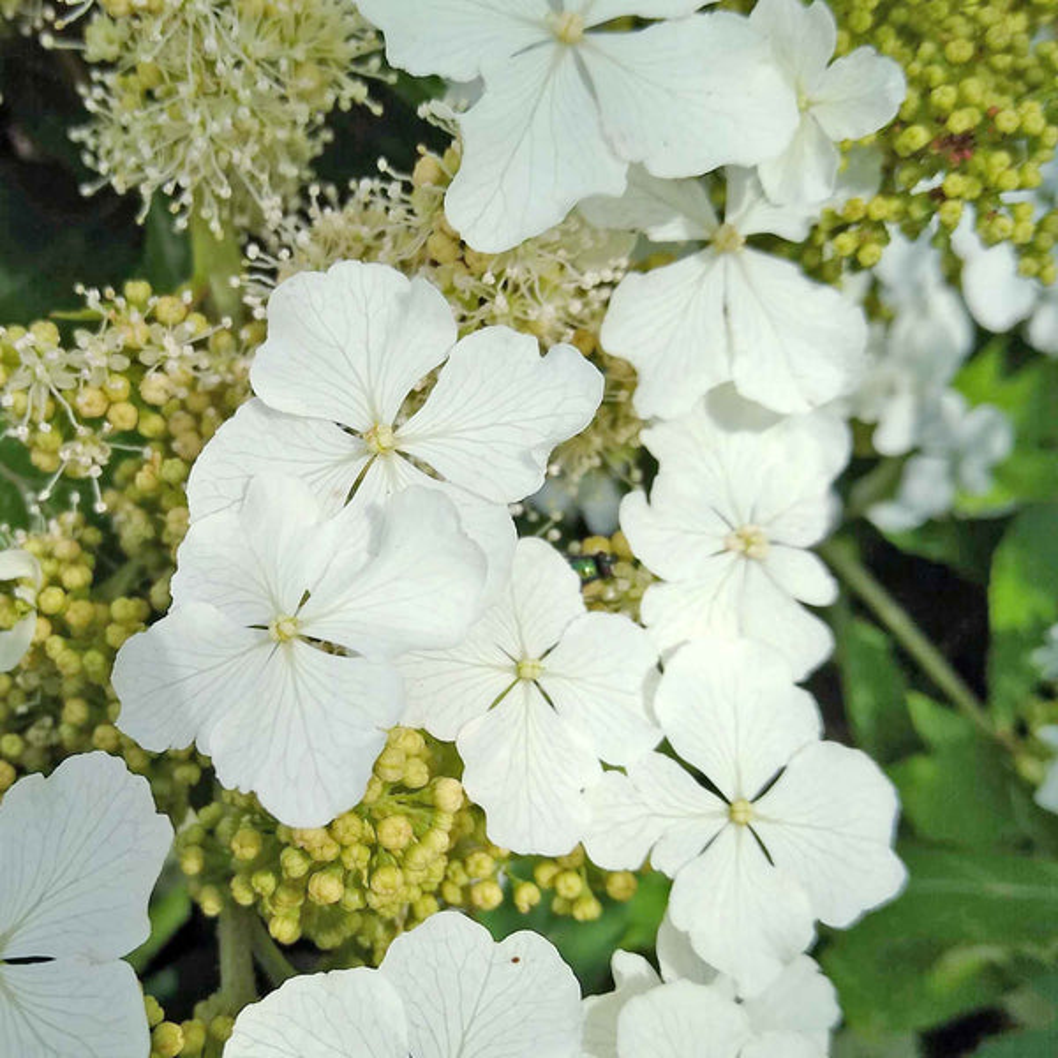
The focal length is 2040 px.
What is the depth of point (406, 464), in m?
0.177
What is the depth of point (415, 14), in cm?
17.3
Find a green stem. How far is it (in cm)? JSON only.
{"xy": [908, 635], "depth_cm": 23.8}
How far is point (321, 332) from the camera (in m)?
0.175
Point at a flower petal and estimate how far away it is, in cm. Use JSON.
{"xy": [690, 94], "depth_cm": 17.6}
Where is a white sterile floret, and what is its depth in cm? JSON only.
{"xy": [369, 388], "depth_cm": 17.7}
